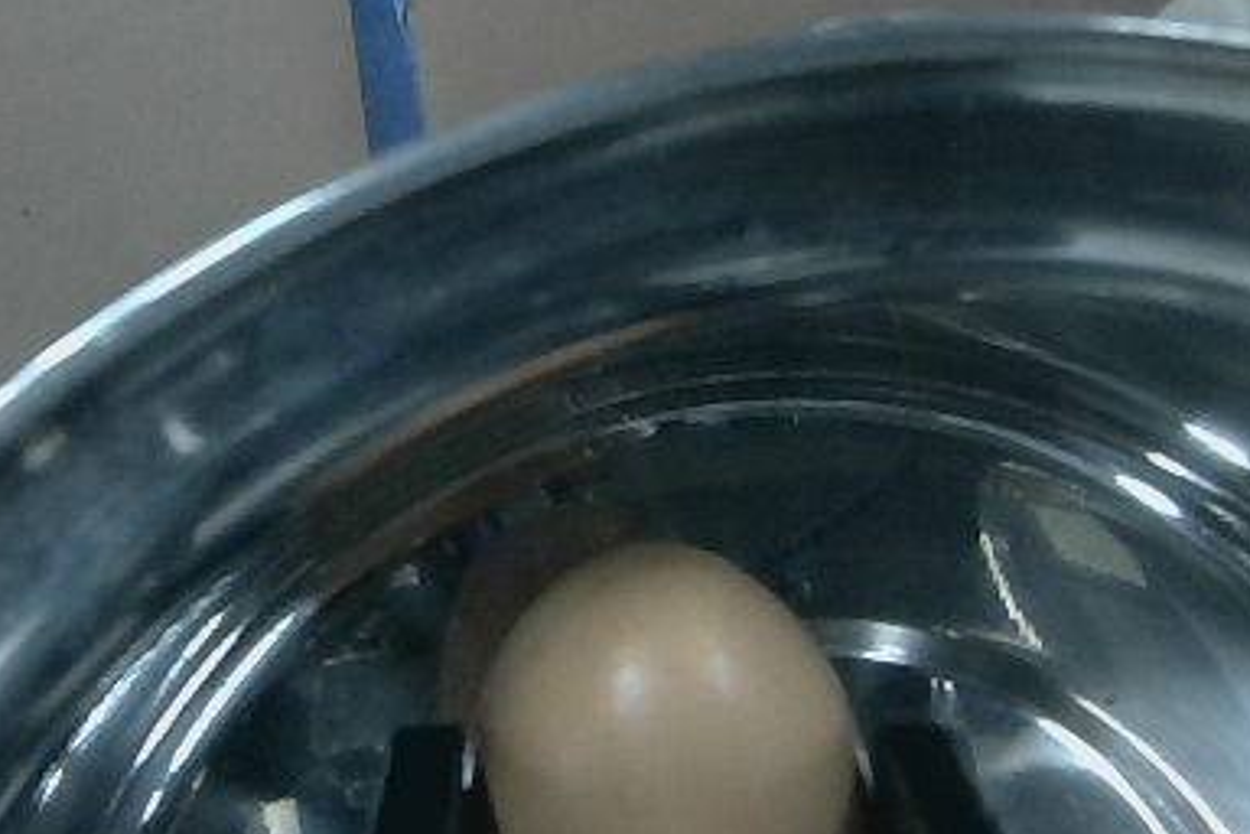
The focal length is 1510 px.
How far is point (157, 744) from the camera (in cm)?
17.1
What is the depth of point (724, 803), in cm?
13.7
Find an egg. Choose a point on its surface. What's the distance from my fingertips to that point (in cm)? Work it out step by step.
Where the fingertips would meet: pixel (666, 824), depth ≈ 16.0 cm
Egg: pixel (665, 747), depth ≈ 13.8 cm
Ahead = object depth - fingertip depth = 13.8 - 16.0 = -2.2 cm
Right of the fingertips ≈ -0.2 cm
Down from the fingertips ≈ -1.5 cm
Total distance = sqrt(ahead^2 + right^2 + down^2) = sqrt((-2.2)^2 + (-0.2)^2 + (-1.5)^2) = 2.7 cm
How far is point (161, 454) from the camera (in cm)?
12.1
